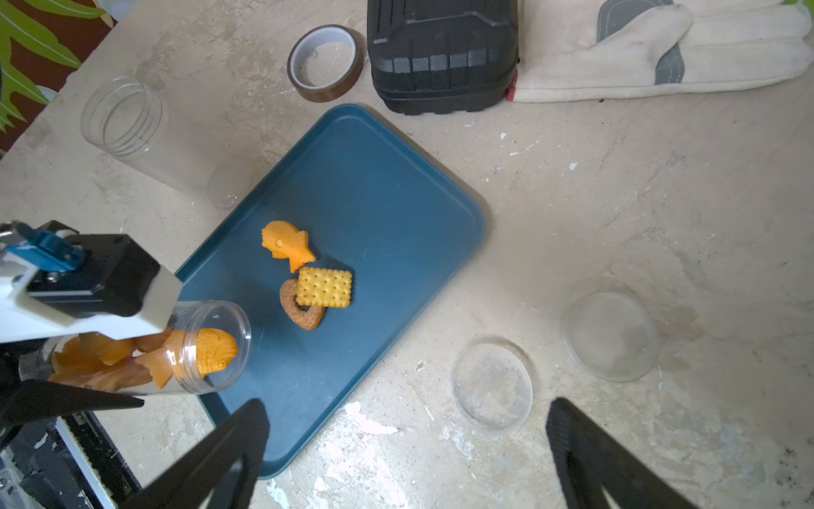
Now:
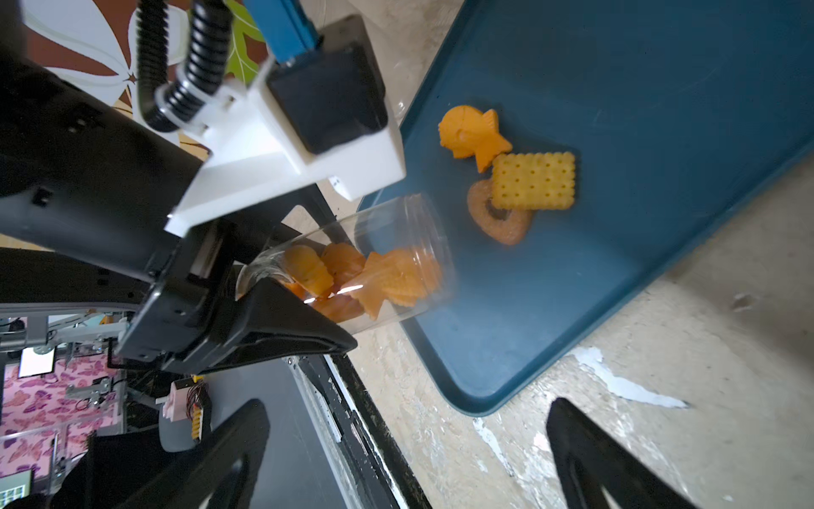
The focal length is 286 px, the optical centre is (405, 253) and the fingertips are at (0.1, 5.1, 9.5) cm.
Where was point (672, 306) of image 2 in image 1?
[394, 370]
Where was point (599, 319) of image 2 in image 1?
[358, 381]
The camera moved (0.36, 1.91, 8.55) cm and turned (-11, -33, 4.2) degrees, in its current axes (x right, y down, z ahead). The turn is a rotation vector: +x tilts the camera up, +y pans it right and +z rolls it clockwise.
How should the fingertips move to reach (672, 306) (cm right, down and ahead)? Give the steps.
Same point in image 1: (394, 370)
Lens distortion: small
Without the rotation = (394, 370) rotated by (11, 33, -4.2) degrees = (579, 316)
Parallax in x = 579 - 672 = -93 px
Pixels from centre = 579 - 405 = 174 px
Depth = (focal length * move right - pixels from centre * move ahead) / parallax = (286 * 0.36 - 174 * 8.55) / (-93) = (102.96 - 1487.7) / (-93) = -1384.74 / (-93) = 14.9 cm
Right of the camera ≈ 13.9 cm
Down from the camera ≈ 2.6 cm
From the fingertips = (right, down, depth) - fingertips = (13.9, 2.6, 14.9) - (0.1, 5.1, 9.5) = (13.8, -2.5, 5.4) cm
Between the fingers? no
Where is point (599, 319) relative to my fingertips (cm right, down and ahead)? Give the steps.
Same point in image 1: (358, 381)
Lens distortion: small
Without the rotation = (358, 381) rotated by (11, 33, -4.2) degrees = (536, 323)
Parallax in x = 536 - 599 = -63 px
Pixels from centre = 536 - 405 = 131 px
Depth = (focal length * move right - pixels from centre * move ahead) / parallax = (286 * 0.36 - 131 * 8.55) / (-63) = (102.96 - 1120.05) / (-63) = -1017.09 / (-63) = 16.1 cm
Right of the camera ≈ 10.9 cm
Down from the camera ≈ 3.5 cm
From the fingertips = (right, down, depth) - fingertips = (10.9, 3.5, 16.1) - (0.1, 5.1, 9.5) = (10.8, -1.6, 6.6) cm
Between the fingers? no
